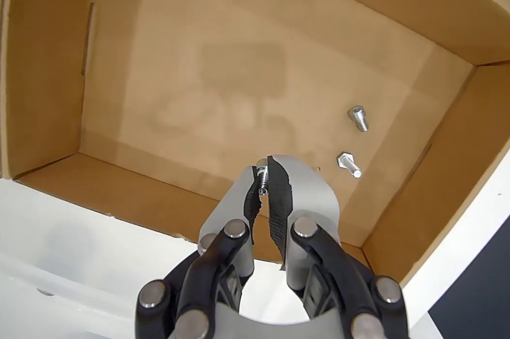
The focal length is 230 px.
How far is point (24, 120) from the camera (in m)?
0.154
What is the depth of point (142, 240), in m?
0.255
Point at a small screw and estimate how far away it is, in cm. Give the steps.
Pixel: (357, 113)
Endpoints: (354, 107), (364, 131)
Size in pixels = sqrt((364 - 354)^2 + (131 - 107)^2) = 26 px
Real size ≈ 2.3 cm
Distance = focal length * real size / size in pixels = 230 * 2.3 / 26 = 20.3 cm
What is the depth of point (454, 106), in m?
0.190
